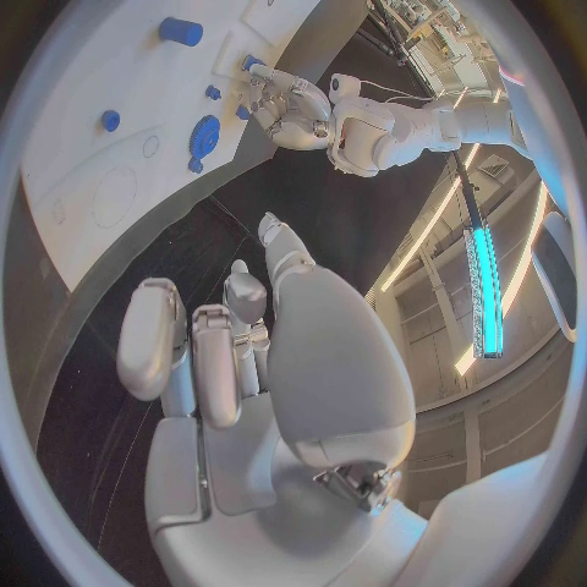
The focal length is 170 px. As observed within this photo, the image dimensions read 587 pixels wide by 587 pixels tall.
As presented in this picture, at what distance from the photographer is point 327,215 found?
105.9cm

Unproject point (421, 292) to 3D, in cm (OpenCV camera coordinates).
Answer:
(220.1, -0.5, 219.6)

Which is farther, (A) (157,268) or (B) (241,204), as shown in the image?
(B) (241,204)

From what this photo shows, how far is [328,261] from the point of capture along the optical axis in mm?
1189

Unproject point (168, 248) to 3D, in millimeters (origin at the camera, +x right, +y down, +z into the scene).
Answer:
(-518, -154, 593)

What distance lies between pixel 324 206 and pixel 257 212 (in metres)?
0.45

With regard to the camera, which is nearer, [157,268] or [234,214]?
[157,268]

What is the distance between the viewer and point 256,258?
2.867 feet

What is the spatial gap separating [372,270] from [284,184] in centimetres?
85.3

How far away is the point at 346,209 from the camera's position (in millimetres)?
1038

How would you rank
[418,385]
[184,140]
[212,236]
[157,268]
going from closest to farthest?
1. [184,140]
2. [157,268]
3. [212,236]
4. [418,385]

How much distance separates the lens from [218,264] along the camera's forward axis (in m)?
0.75

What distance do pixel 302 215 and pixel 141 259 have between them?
938 millimetres

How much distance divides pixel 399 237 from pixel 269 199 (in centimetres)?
101.0

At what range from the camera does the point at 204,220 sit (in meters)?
0.71

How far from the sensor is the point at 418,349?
211.1 cm

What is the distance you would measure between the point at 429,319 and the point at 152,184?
123.13 inches

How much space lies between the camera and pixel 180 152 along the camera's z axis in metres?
0.17

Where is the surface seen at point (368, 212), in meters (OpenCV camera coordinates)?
(0.576, -0.463, 1.039)

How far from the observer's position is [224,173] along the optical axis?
35.8cm

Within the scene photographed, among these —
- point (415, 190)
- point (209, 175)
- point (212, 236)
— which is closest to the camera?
point (209, 175)

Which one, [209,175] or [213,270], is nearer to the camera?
[209,175]

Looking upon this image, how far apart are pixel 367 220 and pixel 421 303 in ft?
6.67
